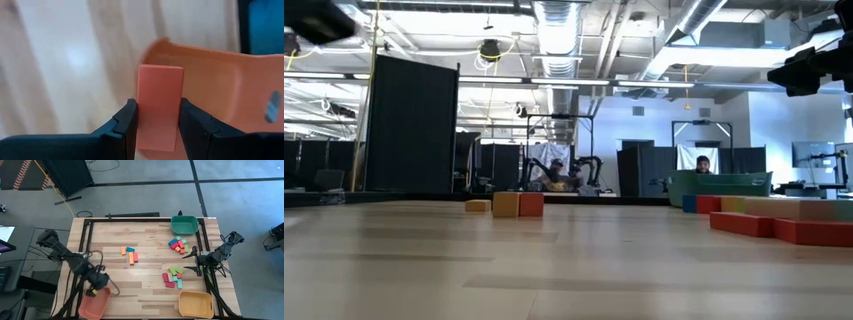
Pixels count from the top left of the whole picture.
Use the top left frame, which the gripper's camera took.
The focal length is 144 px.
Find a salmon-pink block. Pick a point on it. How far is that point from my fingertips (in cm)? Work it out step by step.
Where the fingertips would meet: pixel (156, 106), depth ~ 11.0 cm
Salmon-pink block: pixel (158, 106), depth ~ 9.6 cm
Ahead = object depth - fingertip depth = 9.6 - 11.0 = -1.4 cm
Right of the fingertips ~ 0.0 cm
Down from the fingertips ~ -0.2 cm
Total distance = sqrt(ahead**2 + right**2 + down**2) = sqrt((-1.4)**2 + 0.0**2 + (-0.2)**2) = 1.4 cm
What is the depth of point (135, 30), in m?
0.214
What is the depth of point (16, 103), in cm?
20.0
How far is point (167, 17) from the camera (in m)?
0.219
